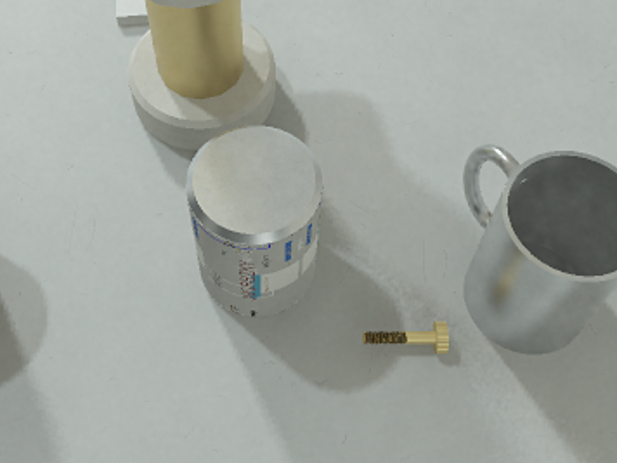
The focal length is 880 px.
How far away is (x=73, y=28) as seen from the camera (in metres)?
0.651

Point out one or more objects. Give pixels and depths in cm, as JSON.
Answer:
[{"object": "bolt", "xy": [413, 337], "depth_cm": 53.7}, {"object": "can", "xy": [255, 217], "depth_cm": 46.0}]

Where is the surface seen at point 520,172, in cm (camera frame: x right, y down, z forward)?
(11.4, -3.3, 47.9)

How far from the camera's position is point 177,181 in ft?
1.951

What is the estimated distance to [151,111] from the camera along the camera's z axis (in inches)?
22.86

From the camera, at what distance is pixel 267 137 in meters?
0.483

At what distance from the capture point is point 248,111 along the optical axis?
0.584 m

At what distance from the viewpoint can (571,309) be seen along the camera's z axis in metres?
0.484

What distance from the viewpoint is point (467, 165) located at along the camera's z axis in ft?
1.758

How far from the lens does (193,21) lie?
1.681 feet
